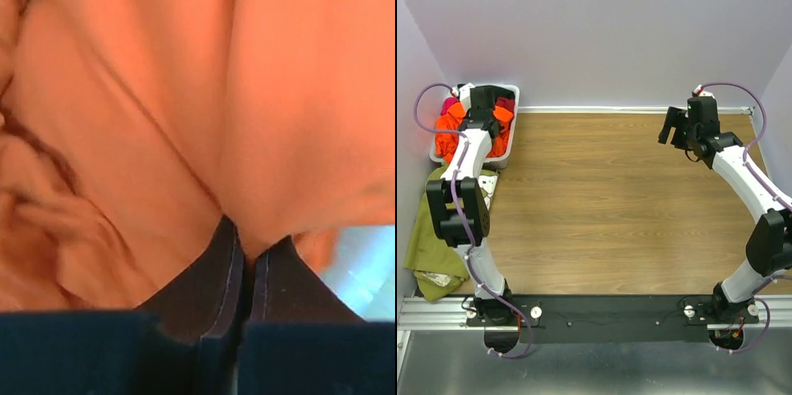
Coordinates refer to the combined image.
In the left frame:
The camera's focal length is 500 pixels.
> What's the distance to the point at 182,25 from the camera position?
About 144 mm
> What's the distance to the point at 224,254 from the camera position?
About 110 mm
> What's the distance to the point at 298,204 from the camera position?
About 123 mm
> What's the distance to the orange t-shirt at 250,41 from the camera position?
About 132 mm
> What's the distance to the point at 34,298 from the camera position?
About 192 mm
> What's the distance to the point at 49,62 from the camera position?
About 179 mm
